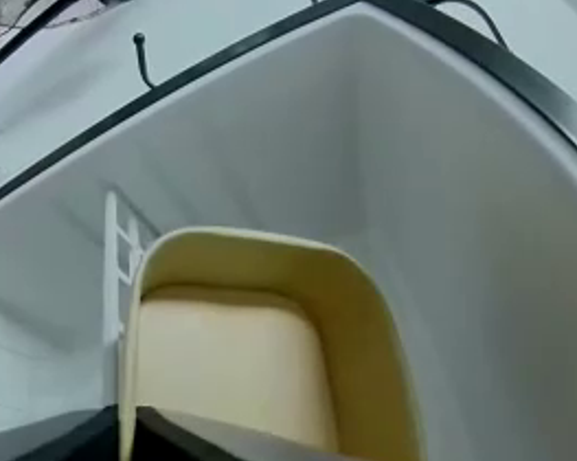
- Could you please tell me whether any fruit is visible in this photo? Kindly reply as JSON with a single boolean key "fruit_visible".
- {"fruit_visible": false}
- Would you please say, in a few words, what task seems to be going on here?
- Possibly handling a bin or tub
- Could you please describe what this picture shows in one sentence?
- A pale yellow, empty-looking bin with rounded corners sits inside a larger white tub-like enclosure with a dark rim, beside a small white rack-like piece, with dark gripper parts at the bottom edge.
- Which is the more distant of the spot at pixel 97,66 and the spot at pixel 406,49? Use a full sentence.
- Of the spot at pixel 97,66 and the spot at pixel 406,49, the one sitting further away is the spot at pixel 97,66.
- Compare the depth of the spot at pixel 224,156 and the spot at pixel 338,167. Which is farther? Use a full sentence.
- Between the spot at pixel 338,167 and the spot at pixel 224,156, the one that lies farther from the camera is the spot at pixel 338,167.
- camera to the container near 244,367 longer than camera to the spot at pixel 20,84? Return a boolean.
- false
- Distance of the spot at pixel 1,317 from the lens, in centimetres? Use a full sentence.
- The range from the camera to the spot at pixel 1,317 is 24.9 cm.
